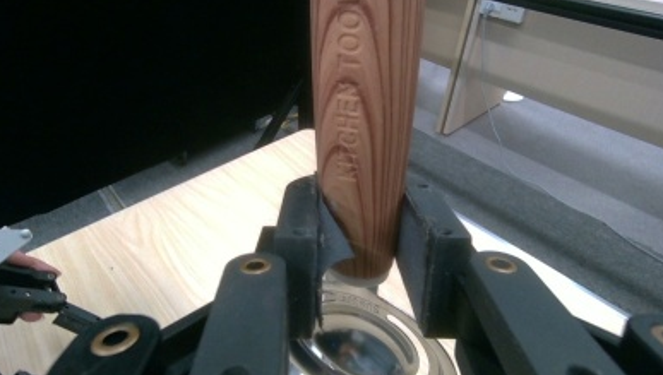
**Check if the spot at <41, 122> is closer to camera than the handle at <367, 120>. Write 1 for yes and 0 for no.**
0

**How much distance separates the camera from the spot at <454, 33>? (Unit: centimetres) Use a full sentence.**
The range from the camera to the spot at <454, 33> is 148.9 centimetres.

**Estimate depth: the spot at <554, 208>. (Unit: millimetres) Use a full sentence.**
Seen from the camera, the spot at <554, 208> lies at a depth of 1424 millimetres.

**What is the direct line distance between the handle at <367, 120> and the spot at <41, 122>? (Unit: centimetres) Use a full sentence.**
In the real scene, the handle at <367, 120> and the spot at <41, 122> are separated by 114.0 centimetres, point to point.

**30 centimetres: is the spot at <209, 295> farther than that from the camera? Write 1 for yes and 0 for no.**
1

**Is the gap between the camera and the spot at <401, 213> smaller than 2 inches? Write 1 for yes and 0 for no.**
0

